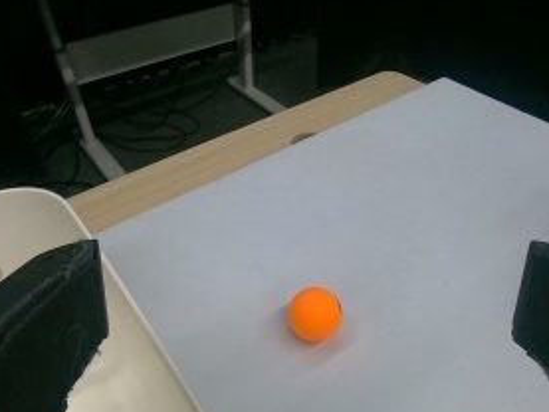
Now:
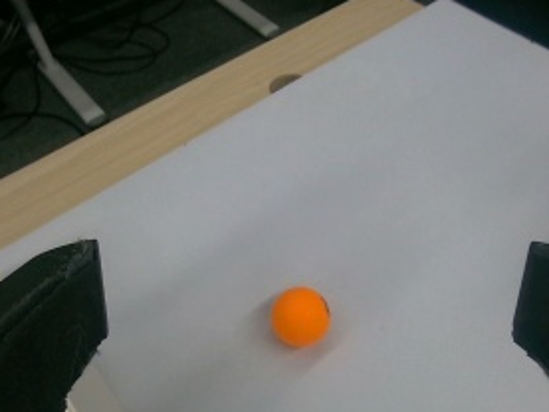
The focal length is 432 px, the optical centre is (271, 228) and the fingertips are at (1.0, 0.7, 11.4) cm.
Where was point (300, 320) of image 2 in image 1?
[315, 315]
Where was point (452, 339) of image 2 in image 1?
[457, 342]
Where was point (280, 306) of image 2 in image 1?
[297, 303]
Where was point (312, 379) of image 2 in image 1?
[326, 373]
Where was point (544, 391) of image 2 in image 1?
[545, 393]
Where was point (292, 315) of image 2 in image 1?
[308, 311]
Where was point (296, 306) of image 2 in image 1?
[311, 303]
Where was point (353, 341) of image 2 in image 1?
[365, 342]
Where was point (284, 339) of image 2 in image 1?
[300, 334]
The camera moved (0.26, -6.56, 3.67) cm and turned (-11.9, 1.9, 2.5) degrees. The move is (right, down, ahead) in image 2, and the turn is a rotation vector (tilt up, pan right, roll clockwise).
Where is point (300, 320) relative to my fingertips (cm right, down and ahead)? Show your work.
Same point in image 1: (315, 315)
Lens distortion: small
With the camera's turn undone = (315, 315) rotated by (11.9, -1.9, -2.5) degrees = (302, 222)
Shift in y = 222 − 320 = -98 px
Pixels from centre = 222 − 228 = -6 px
Depth = (focal length × move down − pixels from centre × move ahead) ÷ shift = (432 × (-6.56) − (-6) × 3.67) ÷ (-98) = (-2833.92 − (-22.02)) ÷ (-98) = -2811.9 ÷ (-98) = 28.7 cm
Right of the camera = (x − centre x) × depth ÷ focal length = (300 − 271) × 28.7 ÷ 432 = 1.9 cm
Down from the camera = (y − centre y) × depth ÷ focal length = (320 − 228) × 28.7 ÷ 432 = 6.1 cm
From the fingertips = (right, down, depth) − fingertips = (1.9, 6.1, 28.7) − (1.0, 0.7, 11.4) = (0.9, 5.4, 17.3) cm
Between the fingers? no
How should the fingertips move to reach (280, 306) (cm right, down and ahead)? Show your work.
Same point in image 1: (297, 303)
Lens distortion: small
With the camera's turn undone = (297, 303) rotated by (11.9, -1.9, -2.5) degrees = (284, 212)
Shift in y = 212 − 306 = -94 px
Pixels from centre = 212 − 228 = -16 px
Depth = (focal length × move down − pixels from centre × move ahead) ÷ shift = (432 × (-6.56) − (-16) × 3.67) ÷ (-94) = (-2833.92 − (-58.72)) ÷ (-94) = -2775.2 ÷ (-94) = 29.5 cm
Right of the camera = (x − centre x) × depth ÷ focal length = (280 − 271) × 29.5 ÷ 432 = 0.6 cm
Down from the camera = (y − centre y) × depth ÷ focal length = (306 − 228) × 29.5 ÷ 432 = 5.3 cm
From the fingertips = (right, down, depth) − fingertips = (0.6, 5.3, 29.5) − (1.0, 0.7, 11.4) = (-0.4, 4.6, 18.1) cm
Between the fingers? no
